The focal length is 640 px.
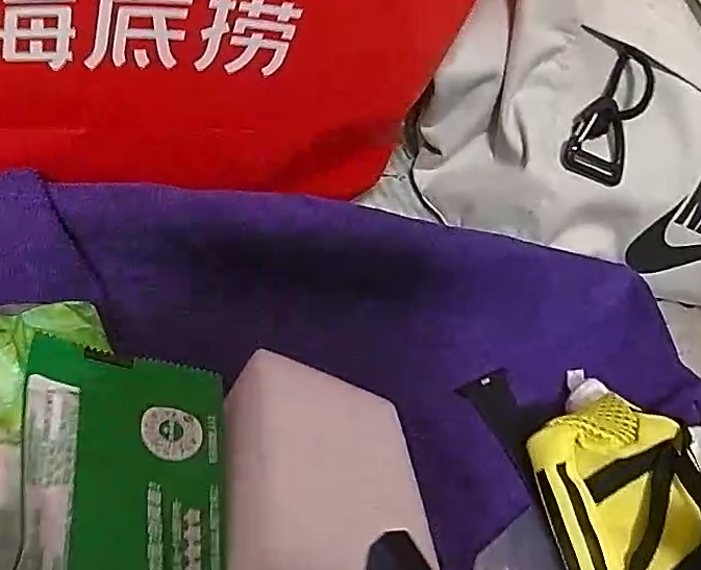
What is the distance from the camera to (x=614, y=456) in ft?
0.741

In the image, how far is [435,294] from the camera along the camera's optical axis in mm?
263

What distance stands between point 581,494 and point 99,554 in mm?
171

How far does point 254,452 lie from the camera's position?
0.152 meters

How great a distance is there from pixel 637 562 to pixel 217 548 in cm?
16.2

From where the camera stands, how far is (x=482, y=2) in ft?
0.870

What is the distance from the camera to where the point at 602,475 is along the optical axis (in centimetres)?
22.2

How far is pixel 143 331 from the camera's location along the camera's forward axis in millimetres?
204

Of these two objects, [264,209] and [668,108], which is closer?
[264,209]

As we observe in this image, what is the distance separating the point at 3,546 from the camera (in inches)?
4.22

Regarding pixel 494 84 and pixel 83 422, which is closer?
pixel 83 422

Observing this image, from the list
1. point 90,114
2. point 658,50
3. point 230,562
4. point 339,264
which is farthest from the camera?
point 658,50

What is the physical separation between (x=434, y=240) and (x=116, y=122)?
0.129 m

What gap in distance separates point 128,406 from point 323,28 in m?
0.128

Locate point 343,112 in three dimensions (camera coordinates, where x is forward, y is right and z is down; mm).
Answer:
(224, -1, -61)

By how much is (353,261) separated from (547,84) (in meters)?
0.124

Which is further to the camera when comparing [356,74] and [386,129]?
[386,129]

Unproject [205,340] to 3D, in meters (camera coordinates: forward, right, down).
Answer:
(0.213, -0.049, 0.019)

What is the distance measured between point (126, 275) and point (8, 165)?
5.5 cm

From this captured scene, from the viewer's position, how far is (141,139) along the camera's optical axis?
198 millimetres

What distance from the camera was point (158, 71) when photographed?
180 millimetres

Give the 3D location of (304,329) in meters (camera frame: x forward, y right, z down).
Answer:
(0.234, -0.017, 0.016)

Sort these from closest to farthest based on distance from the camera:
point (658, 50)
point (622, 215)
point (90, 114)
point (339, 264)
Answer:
1. point (90, 114)
2. point (339, 264)
3. point (658, 50)
4. point (622, 215)
